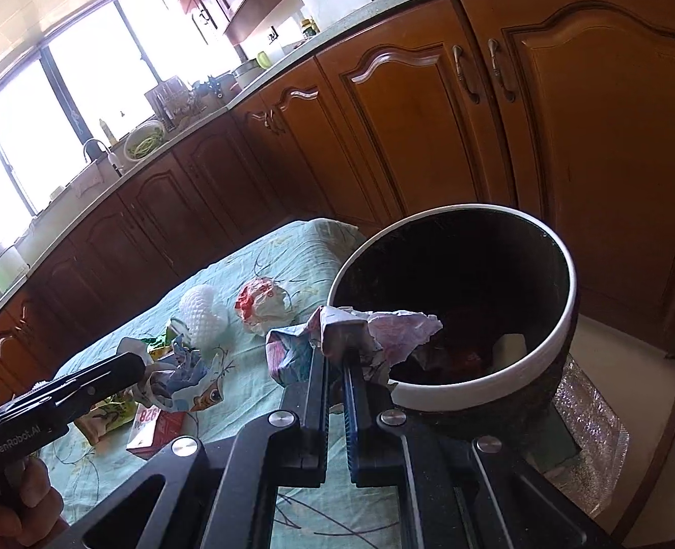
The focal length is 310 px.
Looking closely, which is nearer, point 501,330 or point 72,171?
point 501,330

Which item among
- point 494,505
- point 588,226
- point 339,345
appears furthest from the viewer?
point 588,226

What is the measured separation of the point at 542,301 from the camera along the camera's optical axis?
0.25 metres

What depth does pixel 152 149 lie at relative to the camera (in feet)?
5.02

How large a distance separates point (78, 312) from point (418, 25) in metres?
1.84

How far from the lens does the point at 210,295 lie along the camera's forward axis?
1.132 ft

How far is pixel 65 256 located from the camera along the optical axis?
3.729ft

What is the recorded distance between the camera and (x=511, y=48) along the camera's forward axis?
0.34m

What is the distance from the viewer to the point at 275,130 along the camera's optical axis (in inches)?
45.65

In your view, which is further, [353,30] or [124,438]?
[353,30]

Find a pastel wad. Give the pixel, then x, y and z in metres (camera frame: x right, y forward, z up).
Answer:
(376, 339), at (0.016, 0.126, -0.026)

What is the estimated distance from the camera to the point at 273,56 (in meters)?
1.21

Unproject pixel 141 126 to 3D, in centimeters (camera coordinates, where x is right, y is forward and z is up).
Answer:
(-121.5, 151.5, 92.9)

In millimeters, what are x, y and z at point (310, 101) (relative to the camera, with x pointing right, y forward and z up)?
(-82, 858, 531)

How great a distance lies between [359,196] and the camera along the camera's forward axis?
1.05 metres

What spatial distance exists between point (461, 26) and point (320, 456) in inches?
22.89

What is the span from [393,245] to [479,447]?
0.26 m

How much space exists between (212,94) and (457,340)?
77.71 inches
